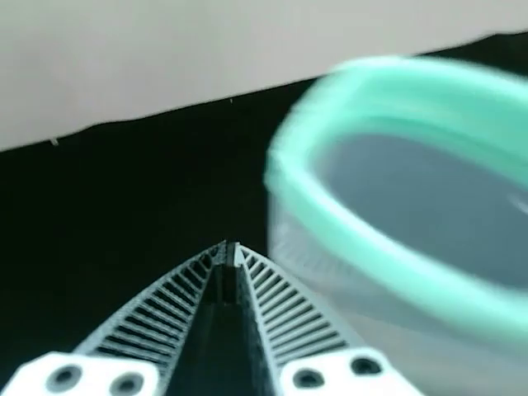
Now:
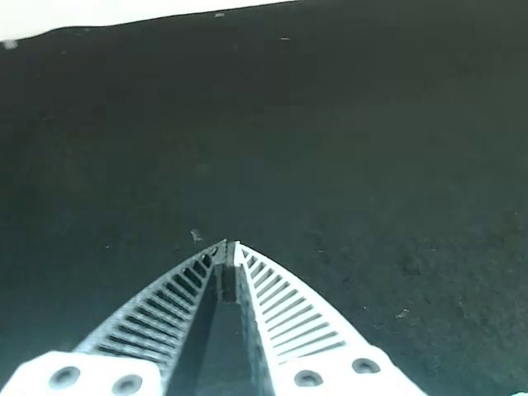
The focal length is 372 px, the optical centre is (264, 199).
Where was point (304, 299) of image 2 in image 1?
on the gripper
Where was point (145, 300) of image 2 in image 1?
on the gripper
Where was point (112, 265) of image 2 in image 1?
hidden
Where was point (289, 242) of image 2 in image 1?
hidden
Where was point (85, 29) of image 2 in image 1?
[112, 124]
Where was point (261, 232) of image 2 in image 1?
hidden
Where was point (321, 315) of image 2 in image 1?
on the gripper
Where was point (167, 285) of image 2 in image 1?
on the gripper
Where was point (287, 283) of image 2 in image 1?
on the gripper
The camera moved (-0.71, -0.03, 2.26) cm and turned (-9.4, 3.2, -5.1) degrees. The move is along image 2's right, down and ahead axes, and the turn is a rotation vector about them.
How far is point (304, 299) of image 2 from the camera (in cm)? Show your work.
In image 1: it moves with the camera, so can't triangulate
Depth ~ 9.9 cm
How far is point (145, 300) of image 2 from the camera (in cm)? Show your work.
In image 1: it moves with the camera, so can't triangulate
Depth ~ 10.0 cm
